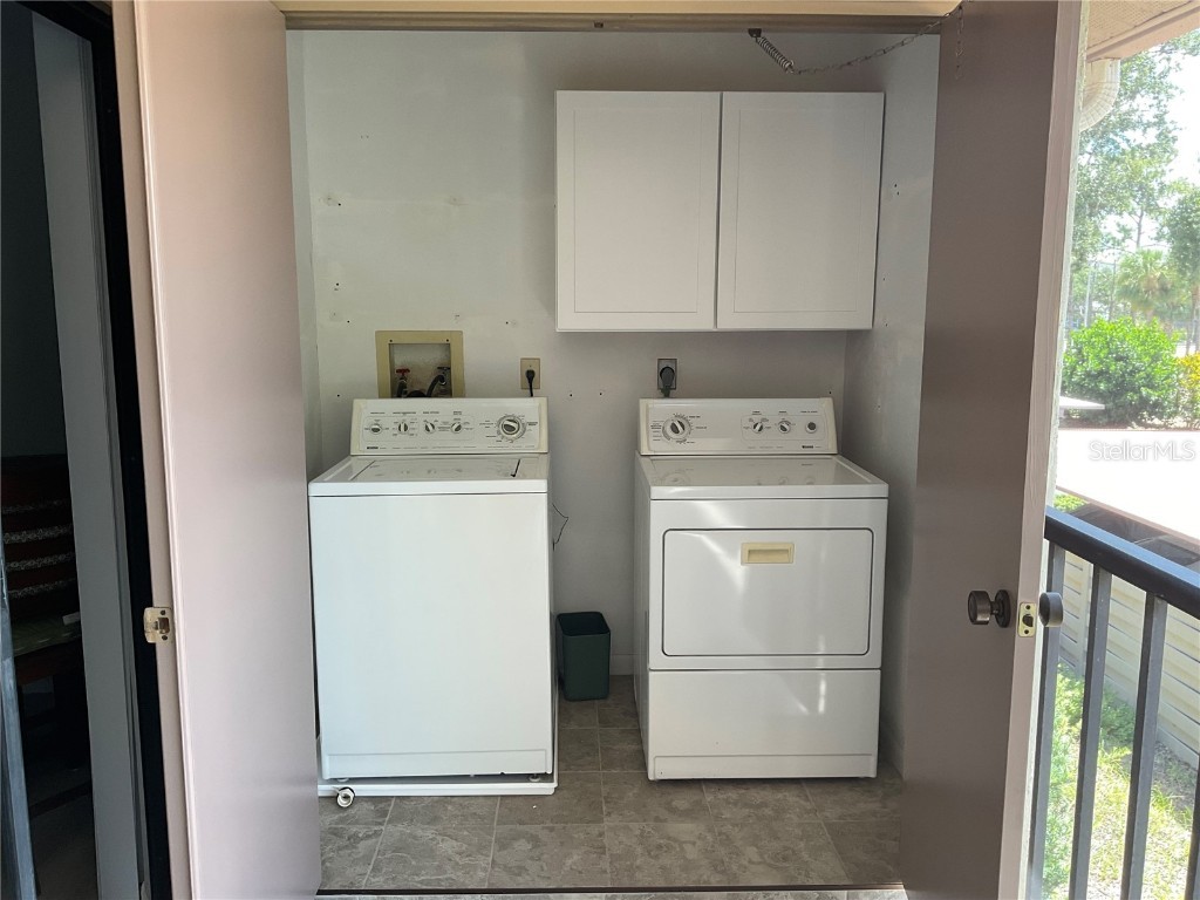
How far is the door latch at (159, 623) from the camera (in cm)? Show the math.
Endpoints: (157, 606), (157, 645)
Real size ≈ 6.2 cm
Apparent size = 645 - 606 = 39 px
Focal length ≈ 1000 px
Depth = focal length · real size / apparent size = 1000 · 6.2 / 39 = 159.0 cm
